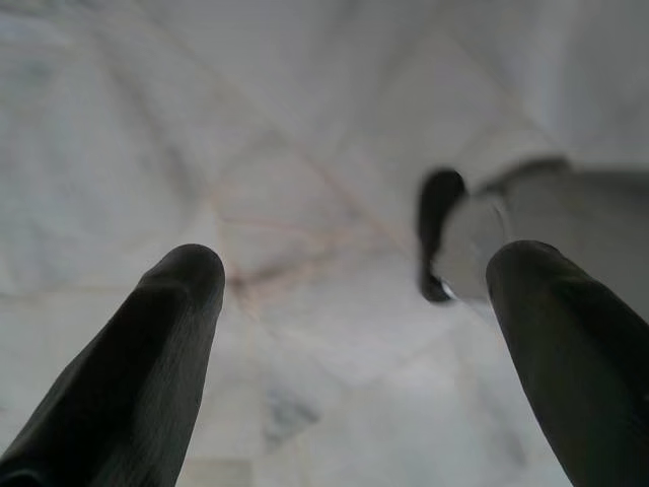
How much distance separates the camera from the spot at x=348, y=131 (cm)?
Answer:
About 56.3 cm from the camera.
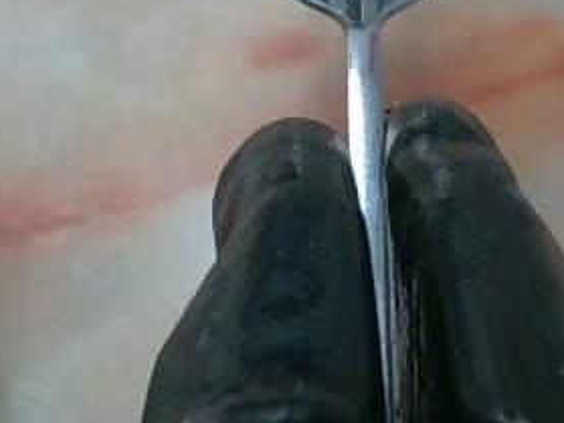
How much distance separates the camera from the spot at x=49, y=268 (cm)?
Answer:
About 13.8 cm from the camera.
